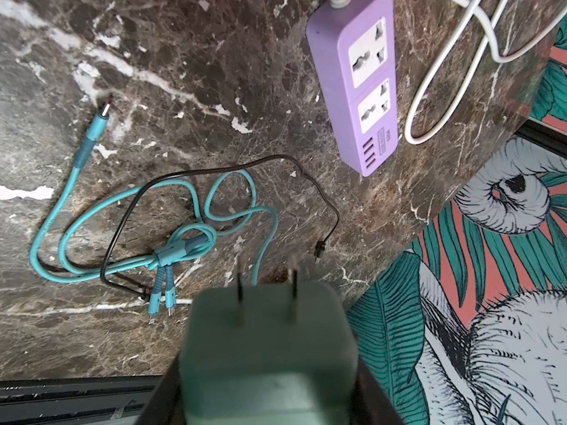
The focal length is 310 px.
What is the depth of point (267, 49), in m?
0.203
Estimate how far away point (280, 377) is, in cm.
6.7
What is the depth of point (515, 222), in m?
0.662
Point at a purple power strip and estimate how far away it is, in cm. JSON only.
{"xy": [357, 88], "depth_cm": 22.7}
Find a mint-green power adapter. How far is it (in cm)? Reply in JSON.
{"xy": [268, 358], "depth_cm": 6.7}
